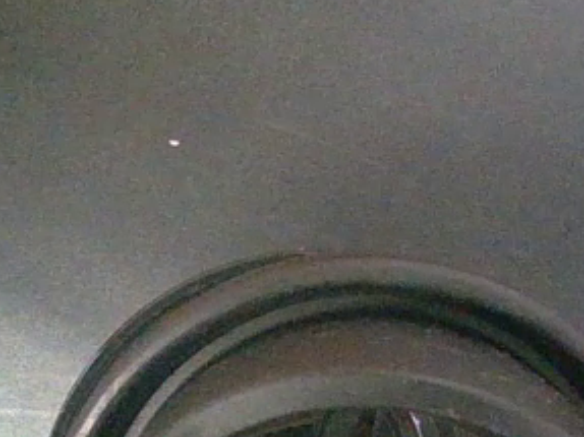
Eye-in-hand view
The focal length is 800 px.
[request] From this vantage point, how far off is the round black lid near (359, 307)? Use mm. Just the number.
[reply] 97
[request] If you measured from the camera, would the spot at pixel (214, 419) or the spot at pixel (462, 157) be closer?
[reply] spot at pixel (214, 419)
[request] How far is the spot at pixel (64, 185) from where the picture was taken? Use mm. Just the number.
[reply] 232
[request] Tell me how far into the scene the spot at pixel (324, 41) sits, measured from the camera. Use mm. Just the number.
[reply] 231
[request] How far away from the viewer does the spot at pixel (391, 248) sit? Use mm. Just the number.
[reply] 219
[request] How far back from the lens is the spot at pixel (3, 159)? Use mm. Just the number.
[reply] 235
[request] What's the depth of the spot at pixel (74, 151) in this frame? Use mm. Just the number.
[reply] 234
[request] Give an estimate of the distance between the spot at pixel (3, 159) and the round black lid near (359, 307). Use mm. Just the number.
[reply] 167
